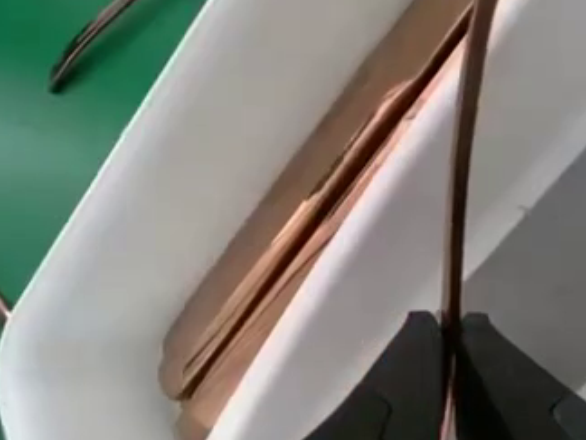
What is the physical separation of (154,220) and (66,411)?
0.186ft

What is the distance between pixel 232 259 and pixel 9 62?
8.74 inches

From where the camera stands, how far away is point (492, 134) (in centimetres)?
11.7

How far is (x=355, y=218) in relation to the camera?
131 mm

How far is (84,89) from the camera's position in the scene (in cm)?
27.3

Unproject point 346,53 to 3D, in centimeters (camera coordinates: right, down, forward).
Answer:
(1.4, -4.3, 15.2)

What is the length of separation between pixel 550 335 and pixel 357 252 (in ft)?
0.148

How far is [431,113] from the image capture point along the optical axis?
120 mm

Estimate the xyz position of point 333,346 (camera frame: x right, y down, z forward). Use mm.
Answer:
(10, 30, 138)

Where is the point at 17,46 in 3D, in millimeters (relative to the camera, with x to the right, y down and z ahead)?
(-138, -88, 325)

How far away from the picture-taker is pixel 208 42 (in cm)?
14.6

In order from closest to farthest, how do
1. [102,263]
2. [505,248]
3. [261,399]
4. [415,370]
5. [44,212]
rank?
[415,370] → [505,248] → [261,399] → [102,263] → [44,212]

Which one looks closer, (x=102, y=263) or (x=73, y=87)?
(x=102, y=263)

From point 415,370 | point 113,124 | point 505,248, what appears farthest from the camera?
point 113,124

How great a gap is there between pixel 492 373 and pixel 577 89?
0.221ft

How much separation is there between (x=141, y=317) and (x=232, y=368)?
0.112 feet

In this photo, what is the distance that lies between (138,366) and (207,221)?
0.049 meters

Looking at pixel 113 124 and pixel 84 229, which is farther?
pixel 113 124

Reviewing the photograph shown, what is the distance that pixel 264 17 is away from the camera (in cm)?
14.5

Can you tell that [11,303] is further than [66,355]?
Yes

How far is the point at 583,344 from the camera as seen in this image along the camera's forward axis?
0.108 meters

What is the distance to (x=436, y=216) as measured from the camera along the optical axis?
125 millimetres

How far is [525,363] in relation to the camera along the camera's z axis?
0.078 metres
